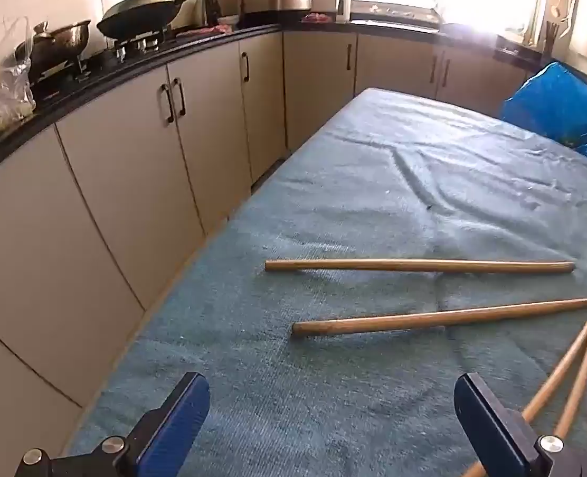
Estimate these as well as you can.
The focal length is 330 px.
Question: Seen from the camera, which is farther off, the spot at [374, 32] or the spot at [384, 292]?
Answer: The spot at [374, 32]

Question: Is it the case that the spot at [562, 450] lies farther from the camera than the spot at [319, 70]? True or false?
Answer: False

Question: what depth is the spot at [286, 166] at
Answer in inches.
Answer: 11.5 inches

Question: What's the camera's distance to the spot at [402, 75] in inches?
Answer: 48.9 inches

